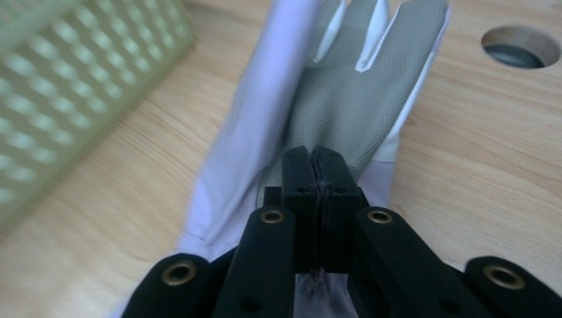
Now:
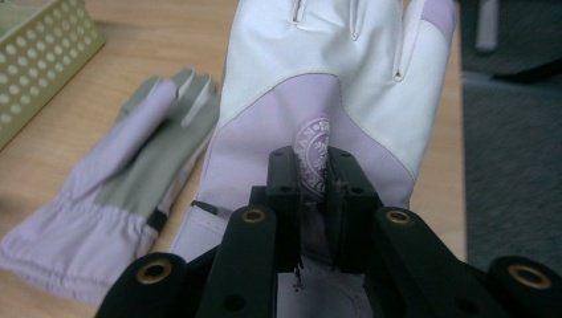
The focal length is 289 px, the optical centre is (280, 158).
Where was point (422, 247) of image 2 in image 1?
on the gripper
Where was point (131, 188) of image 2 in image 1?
out of view
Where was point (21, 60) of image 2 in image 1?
[43, 84]
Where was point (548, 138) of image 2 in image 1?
out of view
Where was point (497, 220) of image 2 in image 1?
out of view
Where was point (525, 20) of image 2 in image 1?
out of view
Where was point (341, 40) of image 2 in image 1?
out of view
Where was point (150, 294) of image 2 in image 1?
on the gripper
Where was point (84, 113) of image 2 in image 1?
[139, 198]
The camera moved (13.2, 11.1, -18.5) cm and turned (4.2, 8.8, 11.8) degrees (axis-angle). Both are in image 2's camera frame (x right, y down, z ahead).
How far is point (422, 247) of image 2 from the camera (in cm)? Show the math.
In image 1: it moves with the camera, so can't triangulate
Depth by eye: about 5.9 cm
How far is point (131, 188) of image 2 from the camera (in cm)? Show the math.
In image 1: out of view, so can't triangulate
Depth by eye: about 23.9 cm
